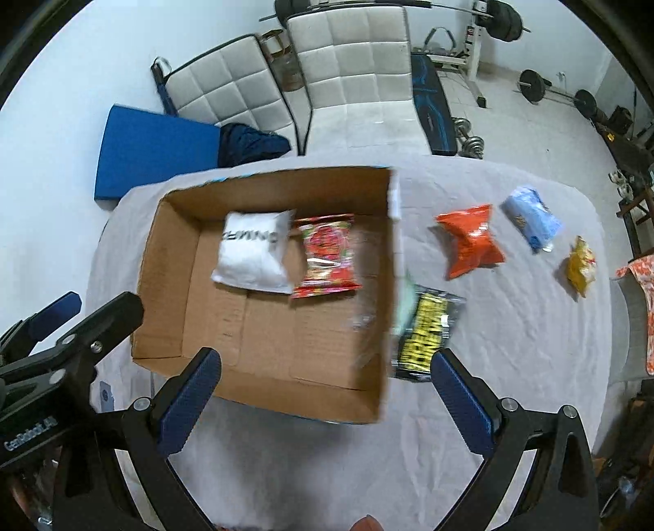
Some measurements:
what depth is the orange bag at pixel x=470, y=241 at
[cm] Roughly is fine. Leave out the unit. 27
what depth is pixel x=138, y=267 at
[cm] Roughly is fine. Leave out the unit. 41
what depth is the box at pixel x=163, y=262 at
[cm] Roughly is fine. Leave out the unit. 33
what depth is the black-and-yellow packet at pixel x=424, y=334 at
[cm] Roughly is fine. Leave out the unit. 29
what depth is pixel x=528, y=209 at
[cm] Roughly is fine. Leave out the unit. 27
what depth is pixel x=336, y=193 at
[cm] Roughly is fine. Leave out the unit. 30
